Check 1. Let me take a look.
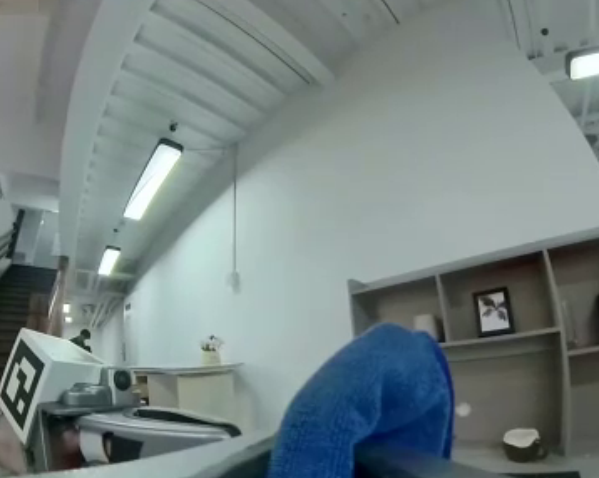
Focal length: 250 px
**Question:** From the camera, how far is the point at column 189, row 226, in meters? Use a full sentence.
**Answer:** The camera is separated from the point at column 189, row 226 by 2.64 meters.

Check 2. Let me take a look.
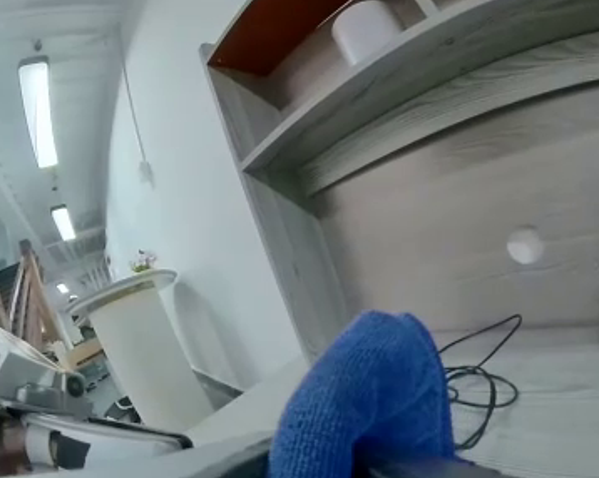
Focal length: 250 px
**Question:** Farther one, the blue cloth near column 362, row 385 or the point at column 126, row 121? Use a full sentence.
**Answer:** Between the blue cloth near column 362, row 385 and the point at column 126, row 121, the greater distance from the camera belongs to the point at column 126, row 121.

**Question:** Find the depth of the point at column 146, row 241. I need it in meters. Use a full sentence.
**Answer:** The scene depth at the point at column 146, row 241 is 1.67 meters.

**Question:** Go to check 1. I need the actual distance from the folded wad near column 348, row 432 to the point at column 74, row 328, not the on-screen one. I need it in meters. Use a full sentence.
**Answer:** The folded wad near column 348, row 432 and the point at column 74, row 328 sit about 5.97 meters from each other.

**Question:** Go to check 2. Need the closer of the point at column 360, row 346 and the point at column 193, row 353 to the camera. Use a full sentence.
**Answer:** Of the point at column 193, row 353 and the point at column 360, row 346, the one nearer the lens is the point at column 360, row 346.

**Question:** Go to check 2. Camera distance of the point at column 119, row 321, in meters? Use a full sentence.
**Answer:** As far as I can tell, the point at column 119, row 321 is 0.77 meters from the camera.

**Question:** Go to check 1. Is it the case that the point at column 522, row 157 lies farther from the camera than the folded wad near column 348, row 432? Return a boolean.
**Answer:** True

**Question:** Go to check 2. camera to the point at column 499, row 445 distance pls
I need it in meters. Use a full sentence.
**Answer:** The camera sees the point at column 499, row 445 at a depth of 0.11 meters.

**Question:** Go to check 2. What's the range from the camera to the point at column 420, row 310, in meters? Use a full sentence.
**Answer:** Measured from the camera, the point at column 420, row 310 is 0.37 meters away.

